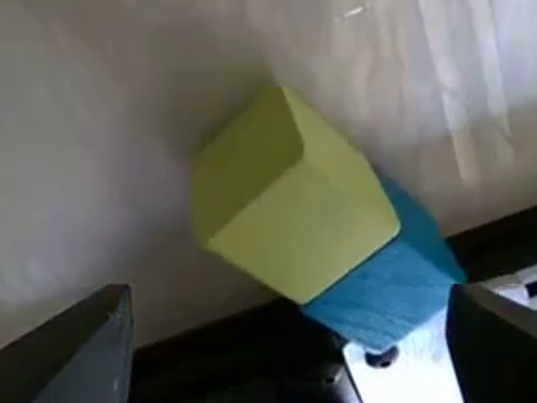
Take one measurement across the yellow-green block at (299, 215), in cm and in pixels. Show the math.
True span: about 4.0 cm
Edge pixels: (218, 138), (353, 266)
Span in the image = sqrt((353 - 218)^2 + (266 - 138)^2) = 186 px
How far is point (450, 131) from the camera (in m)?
0.15
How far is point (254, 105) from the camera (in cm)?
13.7
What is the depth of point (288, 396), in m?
0.16
